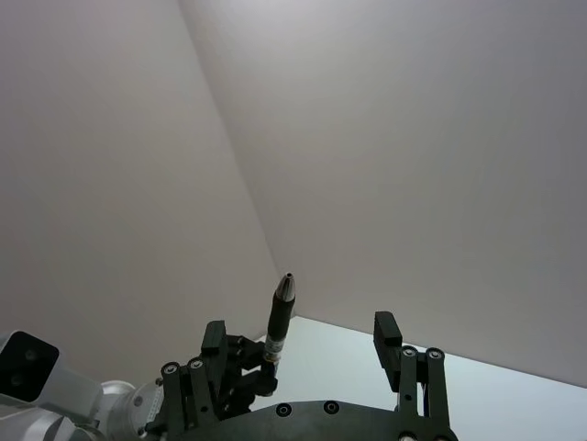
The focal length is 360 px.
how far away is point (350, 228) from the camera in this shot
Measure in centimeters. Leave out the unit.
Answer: 71.1
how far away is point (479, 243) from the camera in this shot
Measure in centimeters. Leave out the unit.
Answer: 51.4
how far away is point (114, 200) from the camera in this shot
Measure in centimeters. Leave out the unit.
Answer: 70.8
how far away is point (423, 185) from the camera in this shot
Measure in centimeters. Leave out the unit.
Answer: 55.1
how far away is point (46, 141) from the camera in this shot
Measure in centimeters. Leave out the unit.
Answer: 63.6
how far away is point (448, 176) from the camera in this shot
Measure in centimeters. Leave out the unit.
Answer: 51.3
